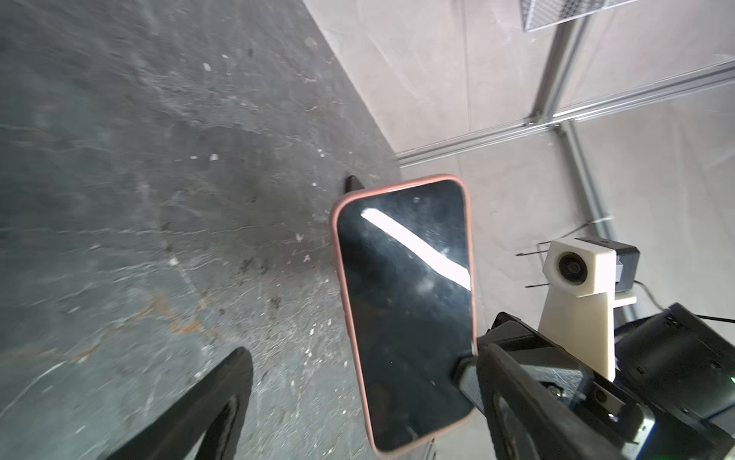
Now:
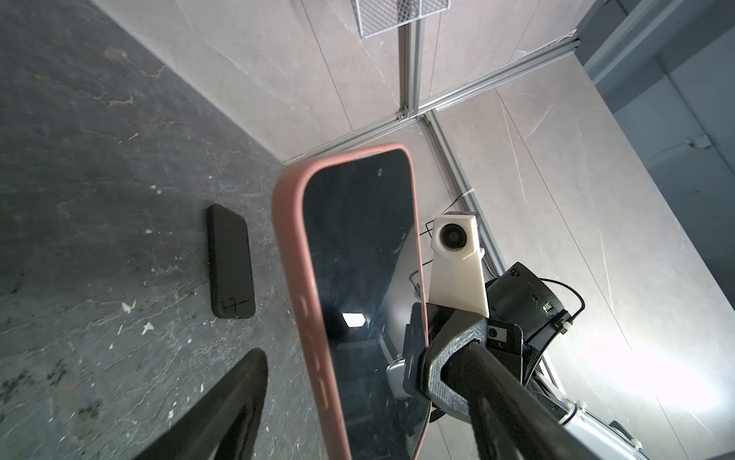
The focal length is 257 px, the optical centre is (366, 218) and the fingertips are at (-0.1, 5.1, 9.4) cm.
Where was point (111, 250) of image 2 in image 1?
[295, 191]
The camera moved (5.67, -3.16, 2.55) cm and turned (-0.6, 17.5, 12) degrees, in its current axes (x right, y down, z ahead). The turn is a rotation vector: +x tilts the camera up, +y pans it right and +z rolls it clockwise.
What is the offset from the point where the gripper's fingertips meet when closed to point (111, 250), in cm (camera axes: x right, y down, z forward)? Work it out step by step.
Match in image 1: (295, 191)
Lens distortion: small
Corrected for the turn = (295, 191) rotated by (0.6, -17.5, -12) degrees = (195, 211)
Disparity in x = 195 - 111 = 84 px
Pixels from centre = 195 - 366 = -171 px
Depth = (focal length * move right - pixels from centre * move ahead) / disparity = (257 * 5.67 - (-171) * 2.55) / 84 = (1457.19 - (-436.05)) / 84 = 1893.24 / 84 = 22.5 cm
Right of the camera = (x - centre x) * depth / focal length = (111 - 366) * 22.5 / 257 = -22.3 cm
Down from the camera = (y - centre y) * depth / focal length = (250 - 218) * 22.5 / 257 = 2.8 cm
Offset = (right, down, depth) - fingertips = (-22.3, 2.8, 22.5) - (-0.1, 5.1, 9.4) = (-22.2, -2.3, 13.1) cm
Between the fingers? no
